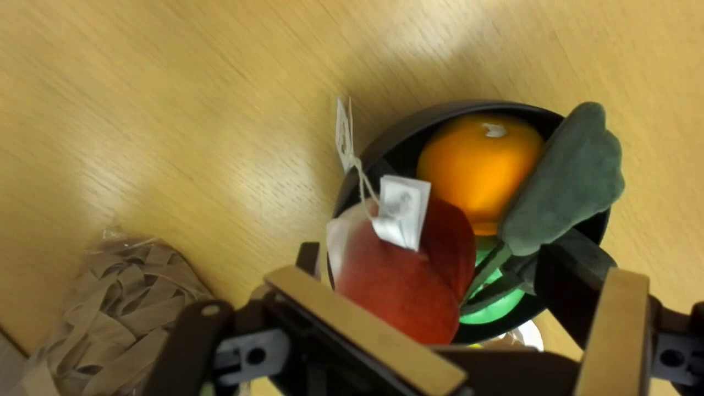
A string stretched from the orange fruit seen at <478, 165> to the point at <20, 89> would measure 24.1 cm.
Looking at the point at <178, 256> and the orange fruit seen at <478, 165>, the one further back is the point at <178, 256>.
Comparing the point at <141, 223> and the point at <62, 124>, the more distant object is the point at <141, 223>.
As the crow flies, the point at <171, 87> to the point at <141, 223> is 9.6 cm.
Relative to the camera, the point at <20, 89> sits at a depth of 21.8 cm.
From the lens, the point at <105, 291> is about 23.7 cm away.
